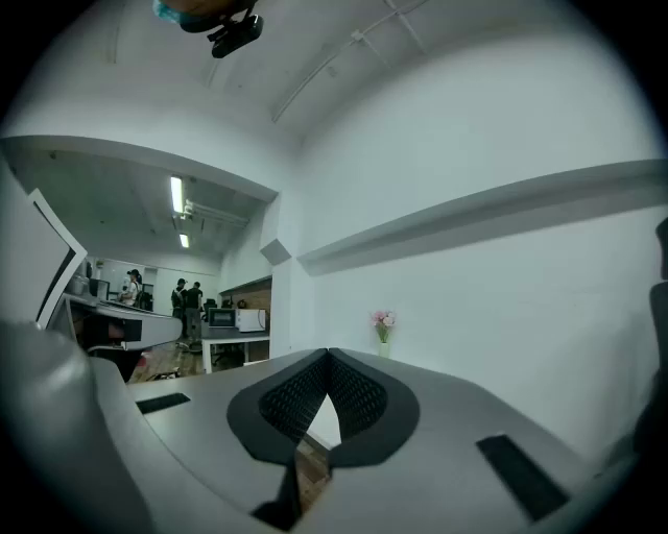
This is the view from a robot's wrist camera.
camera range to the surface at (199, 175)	95.5 cm
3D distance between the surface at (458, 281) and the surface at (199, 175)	186.8 cm
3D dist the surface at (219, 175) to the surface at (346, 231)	114.4 cm
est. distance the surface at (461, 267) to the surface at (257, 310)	180.0 cm
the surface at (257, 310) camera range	162.4 cm
